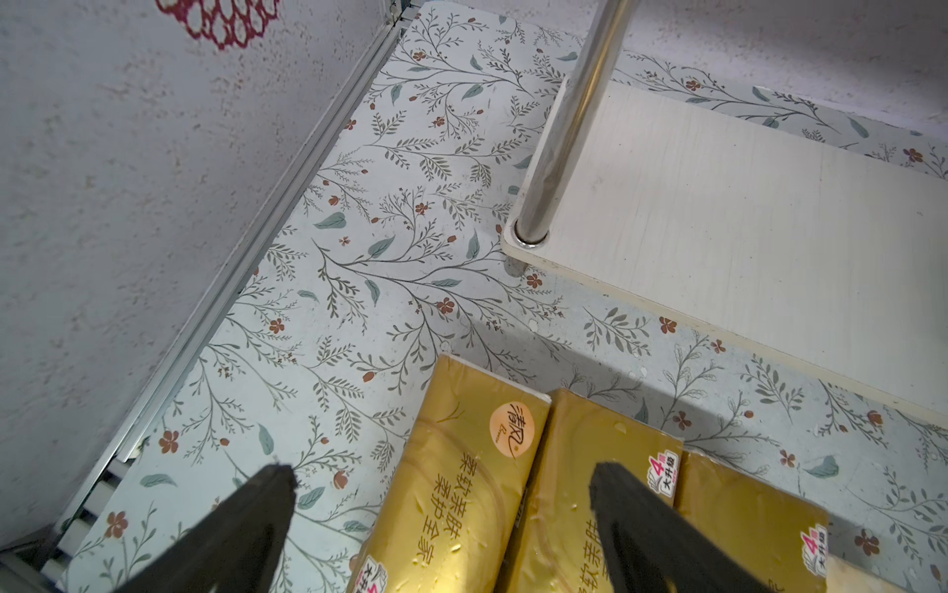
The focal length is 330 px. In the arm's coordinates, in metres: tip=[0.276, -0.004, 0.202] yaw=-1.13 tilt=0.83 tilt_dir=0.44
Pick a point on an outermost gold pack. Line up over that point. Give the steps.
Outermost gold pack: pixel (436, 544)
Where the gripper would land: (453, 453)
Gap right in the picture ≈ -0.009 m
Gap up in the picture ≈ -0.045 m
Picture right, in the arm's axes = (cos(yaw), sin(yaw)) = (cos(-1.13), sin(-1.13)) = (0.427, -0.904)
Picture up, in the arm's axes = (-sin(yaw), cos(yaw)) = (0.904, 0.427)
Move = gap right * picture right + gap up * picture up = -0.009 * (0.427, -0.904) + (-0.045) * (0.904, 0.427) = (-0.045, -0.011) m
New position = tip + move = (0.276, -0.004) + (-0.045, -0.011) = (0.231, -0.015) m
Length of the move = sqrt((-0.045)^2 + (-0.011)^2) = 0.046 m
Lined up before moving (within 0.02 m)? 0.046 >= 0.02, so no
